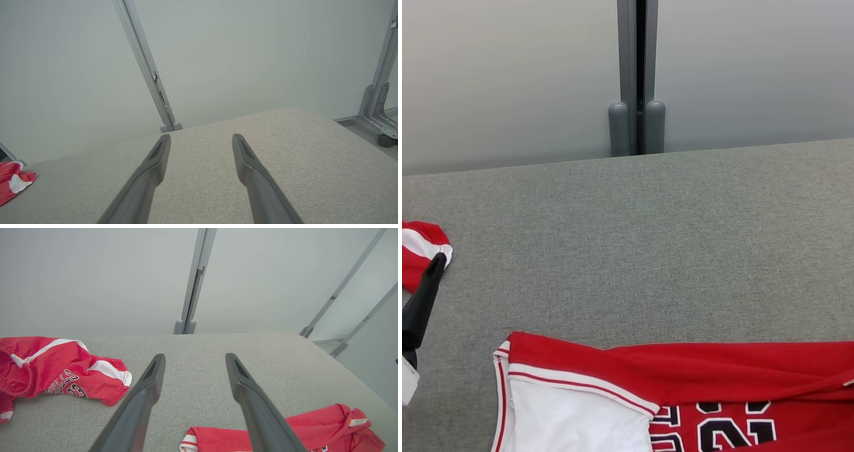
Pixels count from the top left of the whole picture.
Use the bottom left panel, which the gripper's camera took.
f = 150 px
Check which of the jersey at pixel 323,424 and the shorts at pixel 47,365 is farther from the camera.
the jersey
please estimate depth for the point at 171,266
604 mm
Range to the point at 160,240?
535 mm
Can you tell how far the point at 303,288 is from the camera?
915 mm
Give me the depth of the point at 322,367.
508 mm
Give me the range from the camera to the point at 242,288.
782 mm
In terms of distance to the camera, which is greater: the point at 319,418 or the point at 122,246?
the point at 122,246
